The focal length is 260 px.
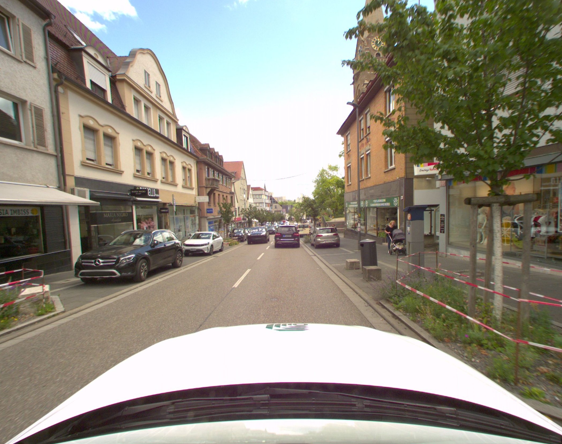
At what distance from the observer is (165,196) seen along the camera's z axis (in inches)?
787

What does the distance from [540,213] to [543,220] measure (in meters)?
0.61

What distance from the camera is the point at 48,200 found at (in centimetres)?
821

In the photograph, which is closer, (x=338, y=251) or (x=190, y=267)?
(x=190, y=267)

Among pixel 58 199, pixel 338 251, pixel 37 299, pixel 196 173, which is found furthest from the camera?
pixel 196 173

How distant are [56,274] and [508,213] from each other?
54.6ft

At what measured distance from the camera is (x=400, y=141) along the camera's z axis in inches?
147

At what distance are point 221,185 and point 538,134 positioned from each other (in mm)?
37430

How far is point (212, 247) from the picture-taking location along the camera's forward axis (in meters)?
16.0

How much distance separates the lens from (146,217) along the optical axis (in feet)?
62.3

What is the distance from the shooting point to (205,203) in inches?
1180

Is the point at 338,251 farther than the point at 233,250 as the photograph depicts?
No

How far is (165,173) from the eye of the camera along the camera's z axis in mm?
20640

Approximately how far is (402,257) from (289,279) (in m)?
3.39

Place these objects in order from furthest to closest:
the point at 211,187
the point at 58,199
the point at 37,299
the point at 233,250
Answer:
the point at 211,187 → the point at 233,250 → the point at 58,199 → the point at 37,299

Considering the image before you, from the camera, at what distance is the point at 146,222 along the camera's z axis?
18601 millimetres

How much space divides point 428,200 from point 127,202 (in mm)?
16875

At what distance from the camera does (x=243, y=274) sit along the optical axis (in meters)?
8.88

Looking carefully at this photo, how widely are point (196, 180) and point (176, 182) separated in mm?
4988

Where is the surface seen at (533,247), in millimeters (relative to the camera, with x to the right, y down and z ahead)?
(6857, 701, 6943)

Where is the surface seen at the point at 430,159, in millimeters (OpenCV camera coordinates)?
(2093, -866, 3608)

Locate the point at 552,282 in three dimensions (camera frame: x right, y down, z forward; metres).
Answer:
(5.97, 1.31, 5.60)

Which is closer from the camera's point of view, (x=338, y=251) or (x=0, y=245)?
(x=0, y=245)
